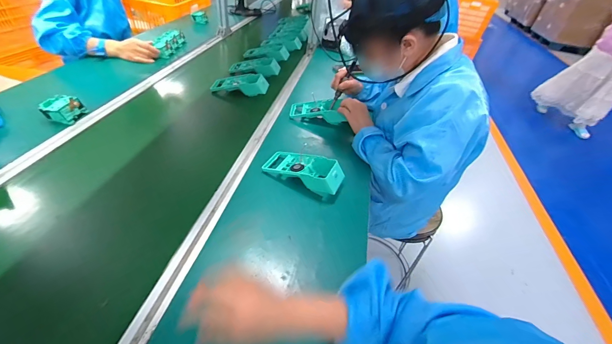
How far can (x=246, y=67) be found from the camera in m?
1.080

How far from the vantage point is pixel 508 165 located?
1865 millimetres

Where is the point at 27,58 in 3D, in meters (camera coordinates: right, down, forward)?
(-1.681, -0.685, 1.702)

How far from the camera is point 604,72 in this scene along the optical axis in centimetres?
184.0

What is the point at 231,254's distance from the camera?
0.517 metres

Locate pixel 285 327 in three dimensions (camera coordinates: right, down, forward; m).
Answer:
(-0.025, 0.196, 0.354)

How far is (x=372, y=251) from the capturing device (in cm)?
133.6

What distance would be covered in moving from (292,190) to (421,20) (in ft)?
1.518

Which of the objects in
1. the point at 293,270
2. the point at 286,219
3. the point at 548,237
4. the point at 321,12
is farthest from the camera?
the point at 548,237

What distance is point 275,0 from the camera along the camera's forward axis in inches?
92.52

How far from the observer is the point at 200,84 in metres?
1.598

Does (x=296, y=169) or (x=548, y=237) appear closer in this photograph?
(x=296, y=169)

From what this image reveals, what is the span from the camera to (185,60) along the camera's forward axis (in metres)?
1.106

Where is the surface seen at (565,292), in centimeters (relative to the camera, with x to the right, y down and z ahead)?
(116.8, 54.2, 127.1)

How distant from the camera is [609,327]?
3.824ft

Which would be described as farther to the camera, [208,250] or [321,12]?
[321,12]

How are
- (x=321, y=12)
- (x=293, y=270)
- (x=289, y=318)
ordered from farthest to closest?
(x=321, y=12)
(x=293, y=270)
(x=289, y=318)

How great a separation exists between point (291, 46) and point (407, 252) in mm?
1088

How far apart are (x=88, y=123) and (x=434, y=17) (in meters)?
0.902

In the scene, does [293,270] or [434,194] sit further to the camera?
[434,194]

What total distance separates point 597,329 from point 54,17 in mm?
2413

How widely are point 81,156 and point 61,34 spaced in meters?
0.462

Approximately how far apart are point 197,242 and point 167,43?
91.1cm
